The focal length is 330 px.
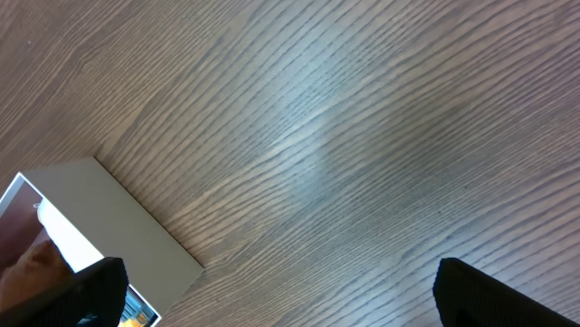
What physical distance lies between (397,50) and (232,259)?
0.905 feet

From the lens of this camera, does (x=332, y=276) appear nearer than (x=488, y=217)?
No

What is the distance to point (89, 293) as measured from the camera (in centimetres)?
7.8

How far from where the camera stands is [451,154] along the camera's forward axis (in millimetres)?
306

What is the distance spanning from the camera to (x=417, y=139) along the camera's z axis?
309 mm

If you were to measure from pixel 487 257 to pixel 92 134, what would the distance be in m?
0.444

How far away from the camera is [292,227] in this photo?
0.348 meters

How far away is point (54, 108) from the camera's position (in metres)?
0.378

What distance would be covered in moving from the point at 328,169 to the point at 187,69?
18.0 cm

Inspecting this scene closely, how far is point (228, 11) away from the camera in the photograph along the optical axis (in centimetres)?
31.9

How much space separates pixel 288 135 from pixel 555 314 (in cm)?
27.8

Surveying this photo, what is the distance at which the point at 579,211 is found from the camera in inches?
11.60

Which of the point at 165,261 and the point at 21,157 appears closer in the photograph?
the point at 165,261

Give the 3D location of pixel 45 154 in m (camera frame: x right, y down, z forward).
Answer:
(-0.308, -0.011, 0.392)

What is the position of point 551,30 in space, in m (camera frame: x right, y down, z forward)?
(0.215, -0.110, 0.273)

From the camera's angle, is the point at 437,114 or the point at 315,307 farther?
the point at 315,307

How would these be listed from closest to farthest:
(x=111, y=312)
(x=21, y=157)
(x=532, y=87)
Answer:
(x=111, y=312) → (x=532, y=87) → (x=21, y=157)

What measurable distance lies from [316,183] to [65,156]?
0.309 meters

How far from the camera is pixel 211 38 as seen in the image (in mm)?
327

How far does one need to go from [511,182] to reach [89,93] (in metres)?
0.449

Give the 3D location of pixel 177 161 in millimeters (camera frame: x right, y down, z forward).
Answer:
(-126, -2, 360)

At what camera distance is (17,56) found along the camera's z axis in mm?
375

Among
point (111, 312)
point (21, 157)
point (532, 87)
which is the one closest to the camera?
point (111, 312)
